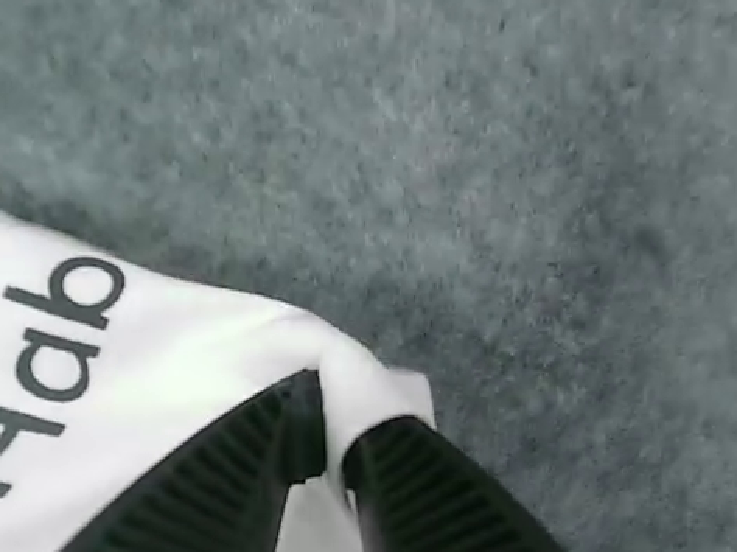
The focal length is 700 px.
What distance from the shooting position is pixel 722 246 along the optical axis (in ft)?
0.61

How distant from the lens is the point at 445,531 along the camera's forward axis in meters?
0.09

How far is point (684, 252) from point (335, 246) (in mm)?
93

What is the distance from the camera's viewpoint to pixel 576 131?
181 millimetres

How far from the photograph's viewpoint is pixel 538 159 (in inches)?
7.00

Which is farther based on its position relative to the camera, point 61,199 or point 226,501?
point 61,199

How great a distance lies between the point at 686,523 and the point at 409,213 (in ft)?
0.34

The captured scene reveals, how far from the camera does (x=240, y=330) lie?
0.14 m

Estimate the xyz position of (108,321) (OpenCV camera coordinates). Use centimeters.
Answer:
(-5.1, 0.9, 13.8)

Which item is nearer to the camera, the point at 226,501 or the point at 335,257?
the point at 226,501

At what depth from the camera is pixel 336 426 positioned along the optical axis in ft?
0.40

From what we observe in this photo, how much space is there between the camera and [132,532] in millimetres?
88

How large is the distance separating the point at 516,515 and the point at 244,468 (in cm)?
4.0

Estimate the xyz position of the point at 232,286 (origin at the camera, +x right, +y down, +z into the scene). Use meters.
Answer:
(-0.031, 0.002, 0.159)

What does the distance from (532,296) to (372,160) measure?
0.05 meters

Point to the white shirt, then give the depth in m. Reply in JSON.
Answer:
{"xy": [176, 372], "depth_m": 0.140}

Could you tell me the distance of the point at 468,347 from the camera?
16.9 cm
